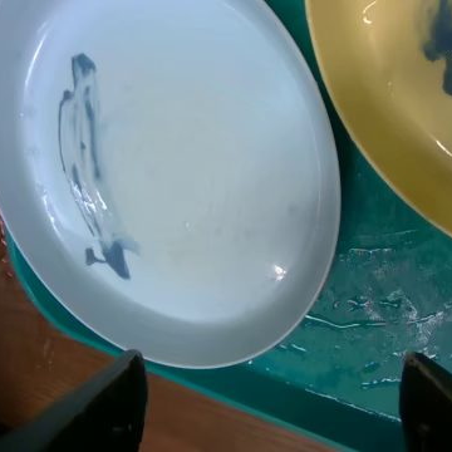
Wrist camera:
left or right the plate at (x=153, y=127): Left.
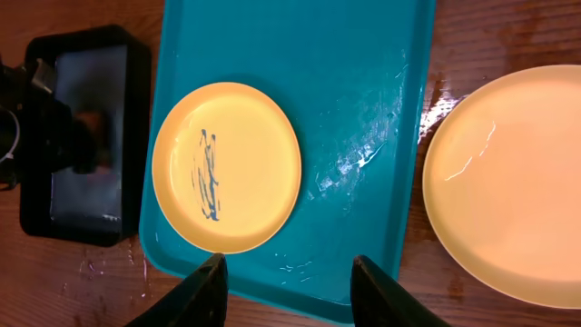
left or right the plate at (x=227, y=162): Left.
